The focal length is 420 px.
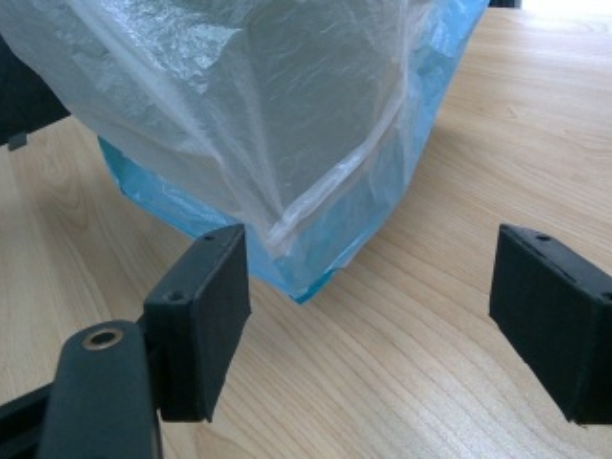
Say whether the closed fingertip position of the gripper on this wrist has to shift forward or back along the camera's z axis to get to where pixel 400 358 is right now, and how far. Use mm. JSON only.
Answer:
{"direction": "forward", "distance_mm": 65}

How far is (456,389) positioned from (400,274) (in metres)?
0.066

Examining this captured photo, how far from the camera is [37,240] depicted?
0.337 m

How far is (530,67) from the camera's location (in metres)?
0.344

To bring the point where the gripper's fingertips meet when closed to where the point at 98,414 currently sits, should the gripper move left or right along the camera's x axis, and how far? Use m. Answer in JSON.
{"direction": "left", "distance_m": 0.044}

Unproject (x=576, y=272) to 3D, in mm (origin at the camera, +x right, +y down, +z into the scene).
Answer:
(51, 8, 74)

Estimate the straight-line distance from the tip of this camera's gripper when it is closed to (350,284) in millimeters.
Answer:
107

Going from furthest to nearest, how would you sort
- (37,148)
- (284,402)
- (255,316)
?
(37,148), (255,316), (284,402)

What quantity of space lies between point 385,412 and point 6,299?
26.2 centimetres

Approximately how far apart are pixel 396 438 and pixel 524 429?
0.046 m

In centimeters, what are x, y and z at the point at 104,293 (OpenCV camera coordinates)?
(-12.4, 3.9, 26.4)

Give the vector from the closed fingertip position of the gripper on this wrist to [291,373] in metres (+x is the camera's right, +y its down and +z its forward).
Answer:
(-0.022, 0.058, 0.074)

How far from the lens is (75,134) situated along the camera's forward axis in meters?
0.502

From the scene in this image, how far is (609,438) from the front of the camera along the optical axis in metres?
0.134

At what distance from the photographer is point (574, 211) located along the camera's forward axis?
21.2 cm

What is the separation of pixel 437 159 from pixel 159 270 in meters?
0.195

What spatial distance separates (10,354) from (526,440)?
0.265 metres

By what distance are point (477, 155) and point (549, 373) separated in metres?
0.218

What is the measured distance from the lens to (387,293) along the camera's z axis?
0.672 ft

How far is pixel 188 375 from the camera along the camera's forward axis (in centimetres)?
7.8

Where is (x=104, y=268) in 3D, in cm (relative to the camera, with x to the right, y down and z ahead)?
(-13.3, 2.6, 28.4)

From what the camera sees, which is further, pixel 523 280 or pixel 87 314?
pixel 87 314

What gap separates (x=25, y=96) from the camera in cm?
112.7

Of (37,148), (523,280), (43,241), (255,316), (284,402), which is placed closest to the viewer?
(523,280)

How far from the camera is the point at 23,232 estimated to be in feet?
1.153

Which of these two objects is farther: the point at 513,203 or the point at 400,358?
the point at 513,203

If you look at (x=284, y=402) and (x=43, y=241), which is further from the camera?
(x=43, y=241)
